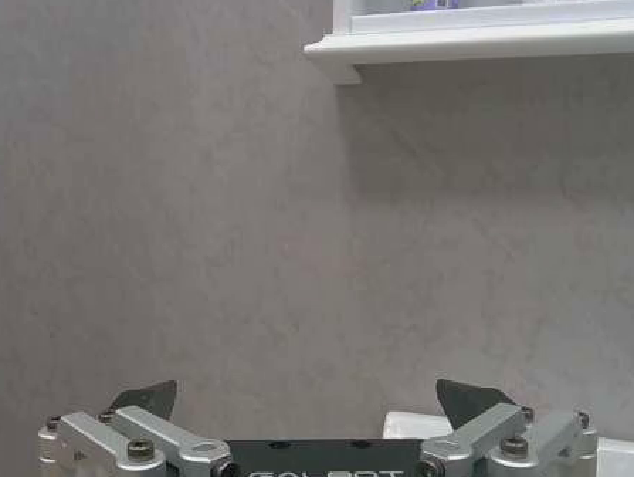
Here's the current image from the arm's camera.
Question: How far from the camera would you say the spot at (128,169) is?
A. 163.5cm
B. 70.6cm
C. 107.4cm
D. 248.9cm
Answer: B.

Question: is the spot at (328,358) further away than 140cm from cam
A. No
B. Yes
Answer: A.

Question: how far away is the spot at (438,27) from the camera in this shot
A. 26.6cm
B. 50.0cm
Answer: B.

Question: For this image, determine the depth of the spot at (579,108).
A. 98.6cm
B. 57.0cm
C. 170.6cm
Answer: B.

